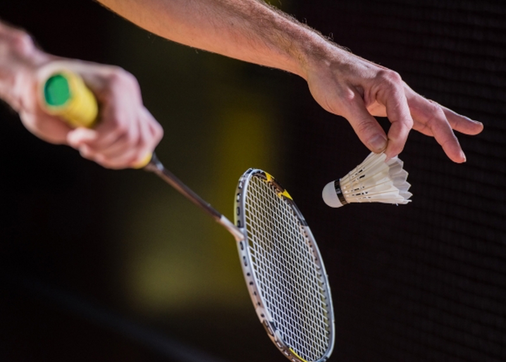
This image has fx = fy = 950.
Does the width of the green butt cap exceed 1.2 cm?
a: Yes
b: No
a: Yes
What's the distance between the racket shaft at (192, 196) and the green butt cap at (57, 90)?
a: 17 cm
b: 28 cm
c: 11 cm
b: 28 cm
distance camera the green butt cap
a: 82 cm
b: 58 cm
a: 82 cm
